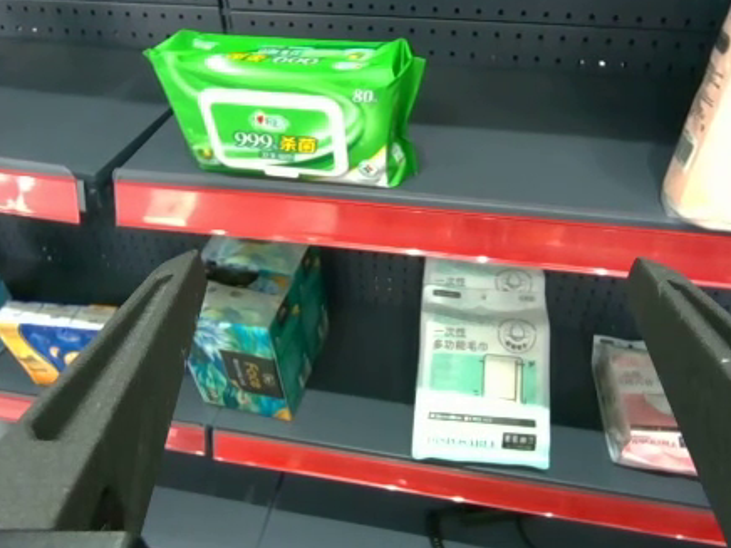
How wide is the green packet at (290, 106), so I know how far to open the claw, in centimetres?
10.2
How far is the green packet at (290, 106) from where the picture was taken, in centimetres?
39.3
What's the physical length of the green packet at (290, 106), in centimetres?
17.7
